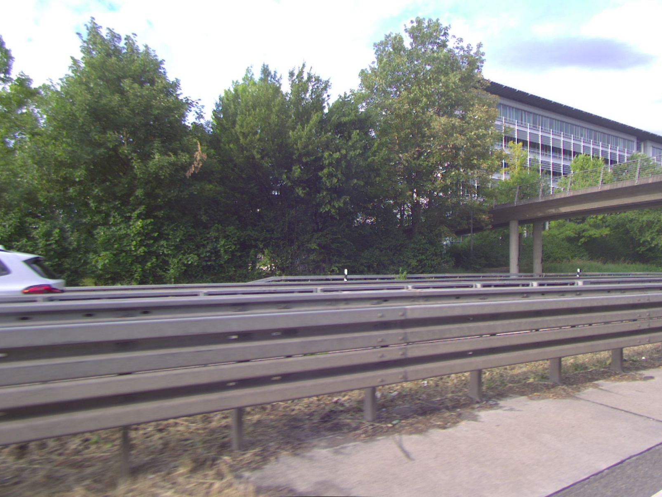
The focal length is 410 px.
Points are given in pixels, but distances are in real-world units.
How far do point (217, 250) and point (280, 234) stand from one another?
3242mm

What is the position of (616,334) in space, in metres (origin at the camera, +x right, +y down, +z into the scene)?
(3.56, 1.03, 5.10)

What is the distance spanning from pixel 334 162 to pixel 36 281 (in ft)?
48.7

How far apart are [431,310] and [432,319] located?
0.52 ft

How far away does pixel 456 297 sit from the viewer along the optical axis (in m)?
4.07

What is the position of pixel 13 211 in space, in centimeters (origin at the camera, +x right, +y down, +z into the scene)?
(-1229, -137, 1562)

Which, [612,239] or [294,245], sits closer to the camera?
[294,245]

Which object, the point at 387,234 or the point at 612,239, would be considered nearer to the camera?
the point at 387,234

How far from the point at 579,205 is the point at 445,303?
2577cm

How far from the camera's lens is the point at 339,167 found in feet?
62.0

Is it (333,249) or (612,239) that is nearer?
(333,249)

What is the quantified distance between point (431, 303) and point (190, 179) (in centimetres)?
1577

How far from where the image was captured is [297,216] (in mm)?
20974

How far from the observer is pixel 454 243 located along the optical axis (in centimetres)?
4107

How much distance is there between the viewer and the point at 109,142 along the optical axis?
15.4 m

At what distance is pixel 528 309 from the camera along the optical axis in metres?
4.43

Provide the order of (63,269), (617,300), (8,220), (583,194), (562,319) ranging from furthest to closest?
(583,194)
(8,220)
(63,269)
(617,300)
(562,319)

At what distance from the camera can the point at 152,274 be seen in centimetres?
1966

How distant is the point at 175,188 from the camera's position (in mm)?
16936

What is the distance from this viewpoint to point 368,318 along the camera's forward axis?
3346 mm

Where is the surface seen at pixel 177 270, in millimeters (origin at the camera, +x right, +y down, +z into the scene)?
(-6938, 945, 18278)

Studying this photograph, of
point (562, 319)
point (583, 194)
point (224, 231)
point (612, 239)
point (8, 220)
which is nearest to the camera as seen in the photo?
point (562, 319)

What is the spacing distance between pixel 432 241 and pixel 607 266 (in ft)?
67.5
